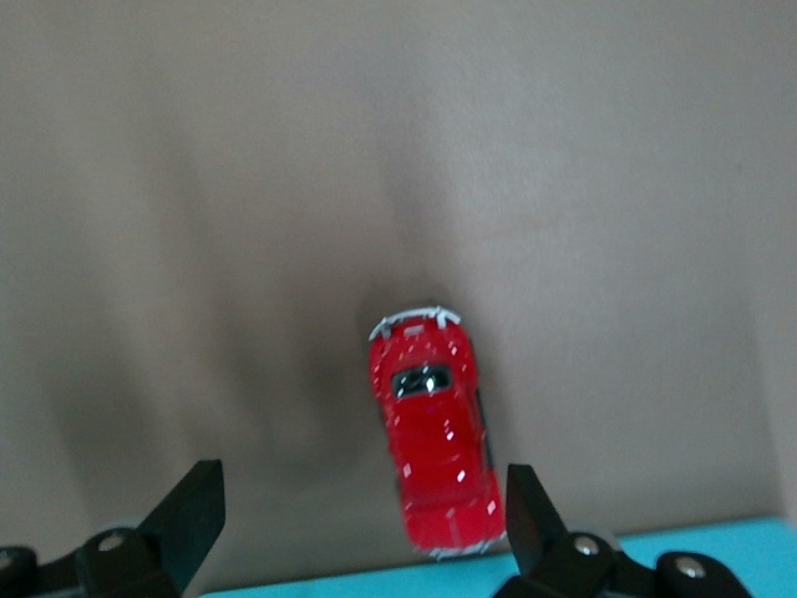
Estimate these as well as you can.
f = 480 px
Prompt: In the tool frame, what's the up-or-down component of the offset to the blue box @ (455, 579) from the tool axis?
Response: down: 8.0 cm

Prompt: my fingertips and the red beetle toy @ (433, 444), less than 5 cm apart? Yes or no?
Response: yes

Prompt: State the lateral offset of the blue box @ (455, 579) with respect to the gripper tips.
Response: right: 3.7 cm

Prompt: Quick check: fingertips to the blue box @ (455, 579), along the approach axis, how far?
Response: 5.5 cm

